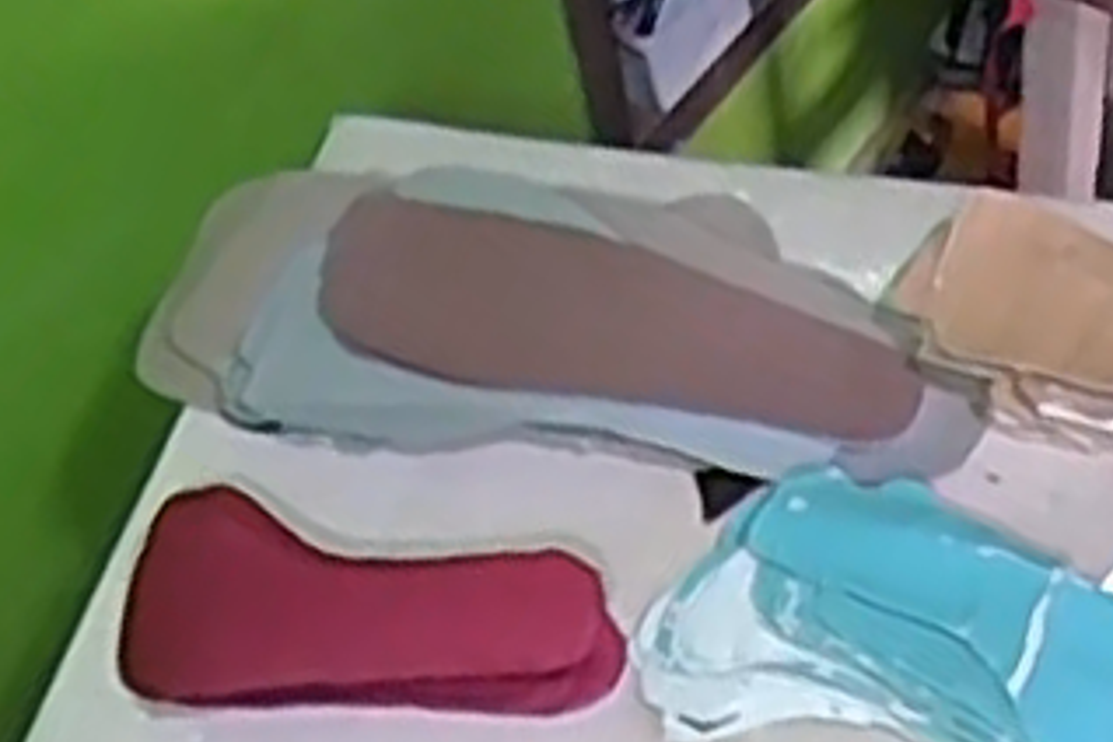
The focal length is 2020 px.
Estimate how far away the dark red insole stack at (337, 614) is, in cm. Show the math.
Edges: (121, 618), (622, 634)
Physical size ≈ 19.5 cm
Size in the image = sqrt((622 - 121)^2 + (634 - 618)^2) = 501 px
Distance = focal length * physical size / size in the image = 2020 * 19.5 / 501 = 78.6 cm
